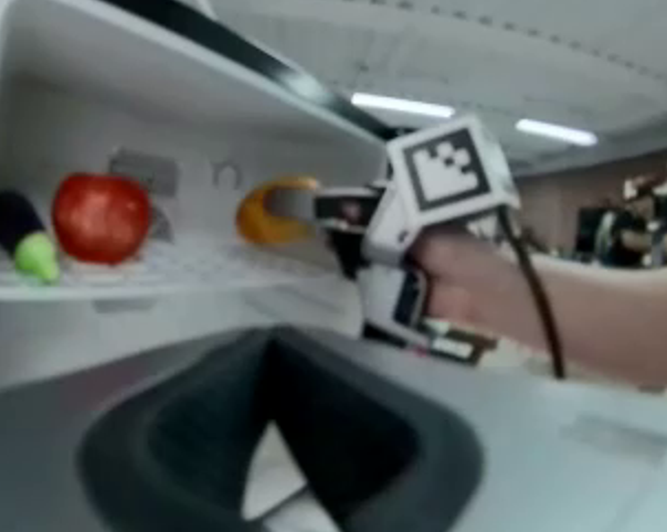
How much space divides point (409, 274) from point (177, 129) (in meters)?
0.311

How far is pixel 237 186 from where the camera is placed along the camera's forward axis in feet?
1.479

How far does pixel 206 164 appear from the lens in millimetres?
399

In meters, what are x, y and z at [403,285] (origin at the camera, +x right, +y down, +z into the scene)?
(0.051, 0.015, 0.256)

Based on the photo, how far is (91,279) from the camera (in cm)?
18.9

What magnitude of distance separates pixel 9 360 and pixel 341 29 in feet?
10.916

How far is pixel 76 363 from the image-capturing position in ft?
1.088

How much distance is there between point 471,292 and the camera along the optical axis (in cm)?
25.3

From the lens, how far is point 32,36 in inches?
4.24

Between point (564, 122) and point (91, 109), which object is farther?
point (564, 122)

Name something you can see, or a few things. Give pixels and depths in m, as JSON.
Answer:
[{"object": "dark eggplant", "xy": [18, 232], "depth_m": 0.167}]

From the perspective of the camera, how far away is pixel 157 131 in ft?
1.082

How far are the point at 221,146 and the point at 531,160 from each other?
23.805ft

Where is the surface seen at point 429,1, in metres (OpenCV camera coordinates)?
(0.848, -1.957, 2.036)

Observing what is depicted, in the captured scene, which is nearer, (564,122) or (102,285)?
(102,285)

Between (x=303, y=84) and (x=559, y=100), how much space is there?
480.0 cm

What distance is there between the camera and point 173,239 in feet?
1.278

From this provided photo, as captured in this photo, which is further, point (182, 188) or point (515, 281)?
point (182, 188)
